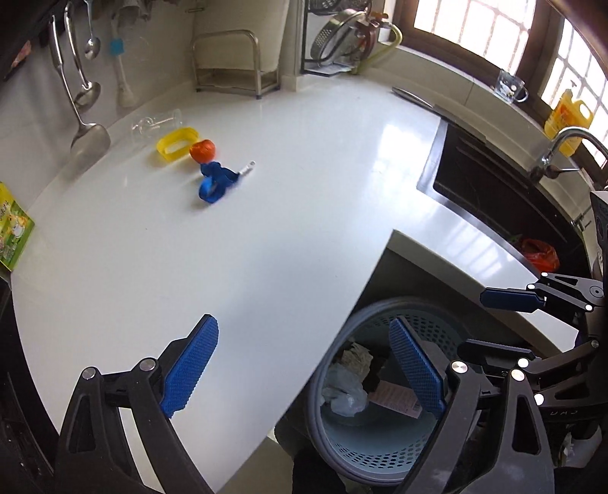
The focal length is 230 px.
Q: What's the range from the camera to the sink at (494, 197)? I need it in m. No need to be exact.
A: Depth: 0.51m.
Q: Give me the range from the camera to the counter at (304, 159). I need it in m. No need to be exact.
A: Looks like 0.31m.
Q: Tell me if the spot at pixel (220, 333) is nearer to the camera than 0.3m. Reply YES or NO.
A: YES
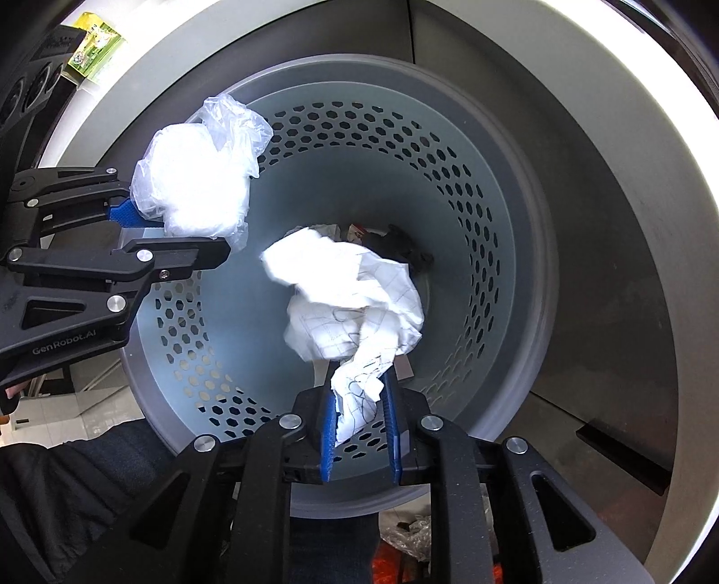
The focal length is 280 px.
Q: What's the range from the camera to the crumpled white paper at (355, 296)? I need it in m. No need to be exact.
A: Depth: 0.10m.
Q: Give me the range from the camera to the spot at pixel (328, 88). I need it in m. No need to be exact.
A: Looks like 0.13m.
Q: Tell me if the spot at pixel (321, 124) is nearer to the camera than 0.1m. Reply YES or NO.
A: NO
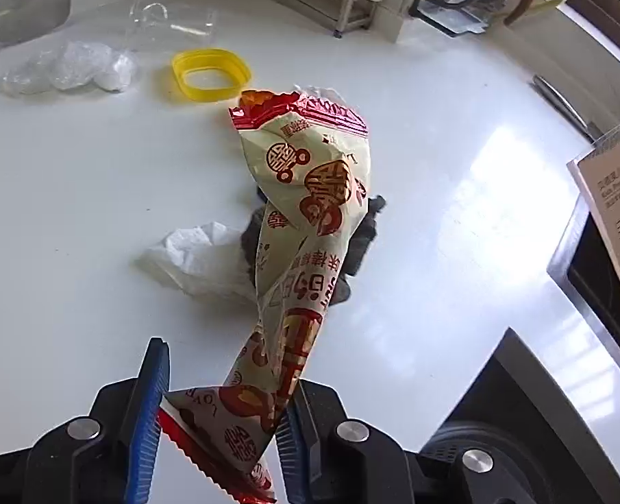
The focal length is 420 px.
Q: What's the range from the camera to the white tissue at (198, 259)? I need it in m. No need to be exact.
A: Depth: 0.27m.
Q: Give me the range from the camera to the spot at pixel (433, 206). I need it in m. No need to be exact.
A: Looks like 0.37m.
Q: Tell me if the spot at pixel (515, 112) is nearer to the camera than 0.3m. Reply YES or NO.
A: NO
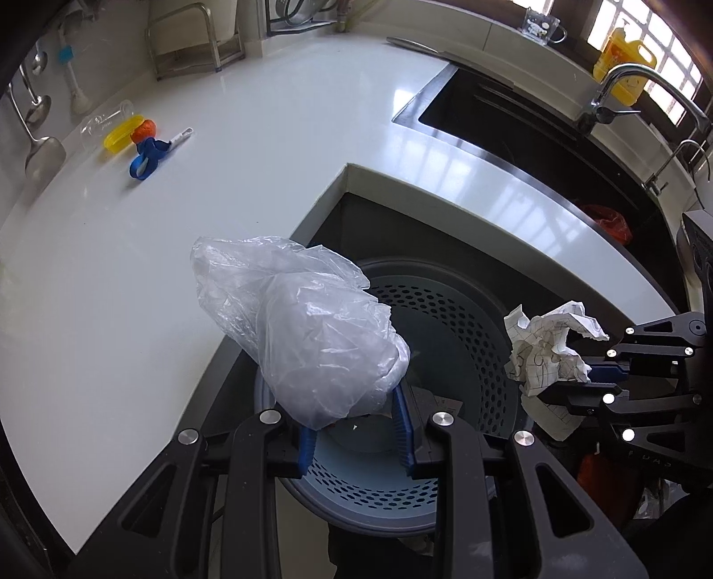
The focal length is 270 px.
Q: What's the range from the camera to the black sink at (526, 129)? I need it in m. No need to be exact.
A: Depth: 0.44m.
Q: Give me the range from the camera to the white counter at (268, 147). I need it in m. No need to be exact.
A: Looks like 0.22m.
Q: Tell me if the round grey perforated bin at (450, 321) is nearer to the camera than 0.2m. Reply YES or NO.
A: NO
